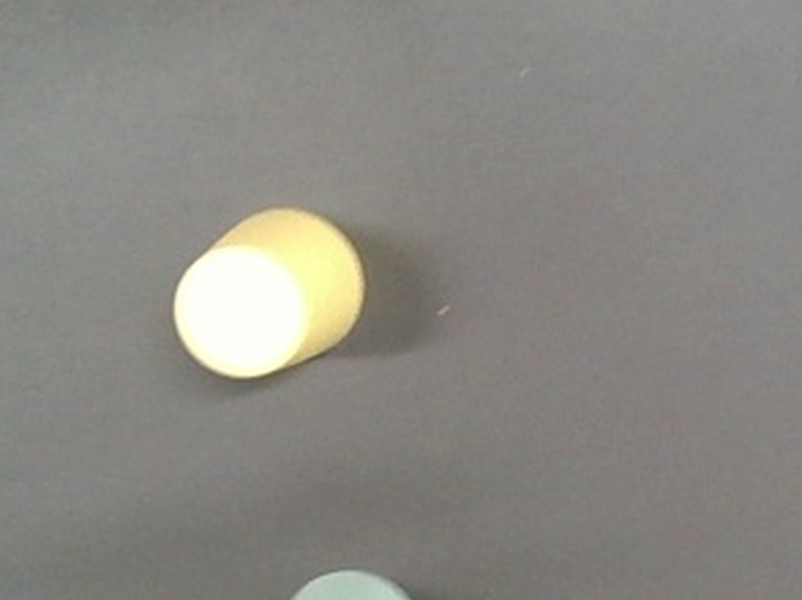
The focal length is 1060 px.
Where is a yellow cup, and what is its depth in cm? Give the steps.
Pixel: (268, 295)
Edges: (235, 228), (302, 362)
Apparent span = √((302 − 235)² + (362 − 228)²) = 150 px
True span ≈ 6.7 cm
Distance = focal length × true span / apparent span = 1060 × 6.7 / 150 = 47.3 cm
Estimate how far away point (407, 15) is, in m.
0.496
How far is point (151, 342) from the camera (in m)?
0.545
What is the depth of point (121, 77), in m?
0.507
